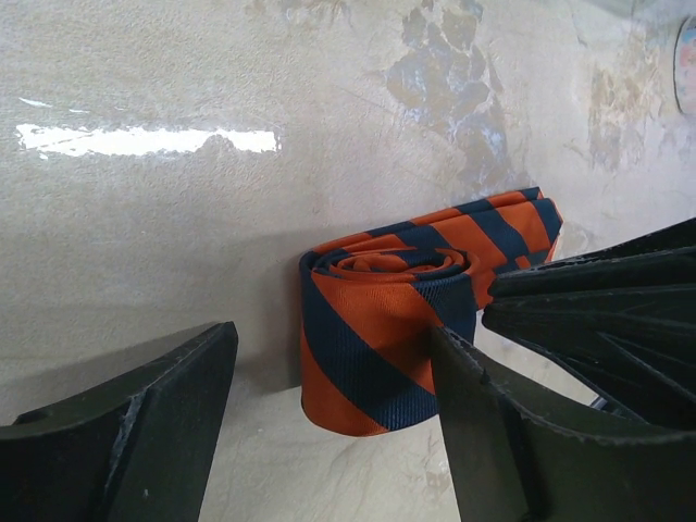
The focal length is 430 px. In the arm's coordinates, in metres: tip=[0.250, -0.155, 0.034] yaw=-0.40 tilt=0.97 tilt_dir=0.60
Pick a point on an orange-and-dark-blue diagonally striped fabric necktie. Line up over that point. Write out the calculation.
Orange-and-dark-blue diagonally striped fabric necktie: pixel (381, 285)
Spot straight below the gripper: (331, 334)
Offset right in the picture ≈ 0.004 m
Offset up in the picture ≈ 0.018 m
Picture right, in the arm's axes = (cos(yaw), sin(yaw)) = (cos(-0.40), sin(-0.40)) = (0.921, -0.389)
Picture up, in the arm's axes = (-sin(yaw), cos(yaw)) = (0.389, 0.921)
Move = offset right · picture right + offset up · picture up = 0.004 · (0.921, -0.389) + 0.018 · (0.389, 0.921) = (0.011, 0.015) m
Target = tip + move = (0.250, -0.155) + (0.011, 0.015) = (0.261, -0.140) m
Distance to move = √(0.011² + 0.015²) = 0.019 m
Lined up already (within 0.02 m)? 0.019 < 0.02, so yes
